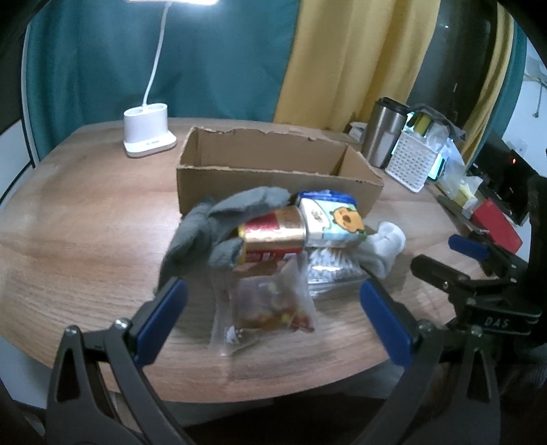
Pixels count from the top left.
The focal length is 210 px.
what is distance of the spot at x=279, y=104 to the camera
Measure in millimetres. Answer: 514 mm.
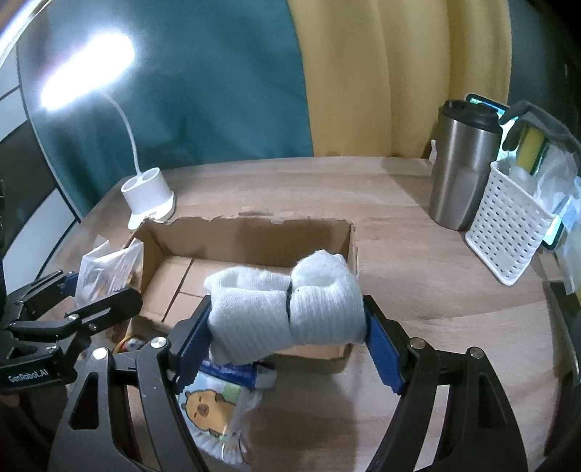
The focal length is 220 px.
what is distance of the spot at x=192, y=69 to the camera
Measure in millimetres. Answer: 313 mm.
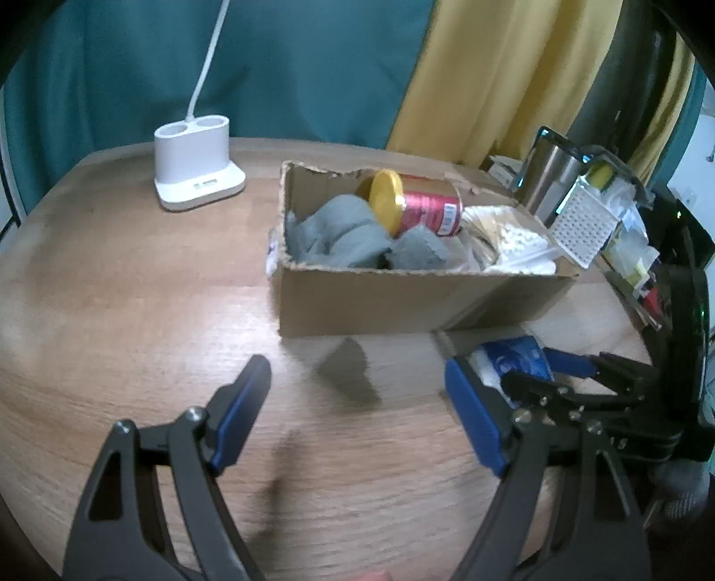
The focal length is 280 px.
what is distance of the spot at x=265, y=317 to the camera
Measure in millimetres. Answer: 179 mm.
